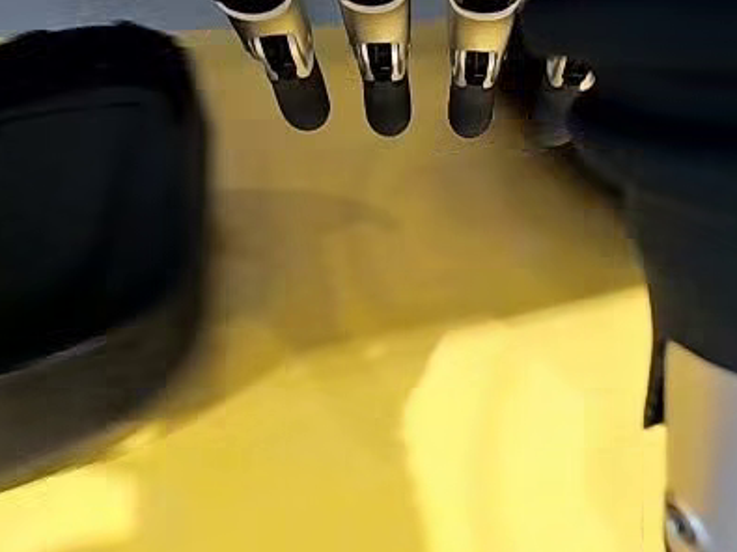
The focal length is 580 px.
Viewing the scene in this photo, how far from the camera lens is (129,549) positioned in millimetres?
159

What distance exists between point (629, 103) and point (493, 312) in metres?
0.173

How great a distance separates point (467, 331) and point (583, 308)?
0.164ft

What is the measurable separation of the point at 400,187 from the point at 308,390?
12.3 cm

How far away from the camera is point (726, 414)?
0.203 ft

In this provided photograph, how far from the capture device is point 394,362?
20.8 centimetres

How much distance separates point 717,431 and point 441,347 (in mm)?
150

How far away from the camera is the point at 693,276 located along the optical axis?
0.190 feet

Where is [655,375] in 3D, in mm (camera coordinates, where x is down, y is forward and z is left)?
(13, 71, -36)

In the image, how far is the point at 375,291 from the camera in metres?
0.234

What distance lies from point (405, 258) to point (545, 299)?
6.1 cm

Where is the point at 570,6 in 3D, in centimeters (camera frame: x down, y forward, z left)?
(-2.8, 5.8, -2.1)

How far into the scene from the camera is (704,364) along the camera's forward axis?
6.2 centimetres

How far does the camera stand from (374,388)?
200mm

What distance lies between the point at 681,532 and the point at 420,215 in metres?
0.206

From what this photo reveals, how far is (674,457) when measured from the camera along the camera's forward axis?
0.234ft

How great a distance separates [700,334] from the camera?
6.0 cm

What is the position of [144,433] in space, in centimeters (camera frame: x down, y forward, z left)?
(4.8, 18.5, 6.7)
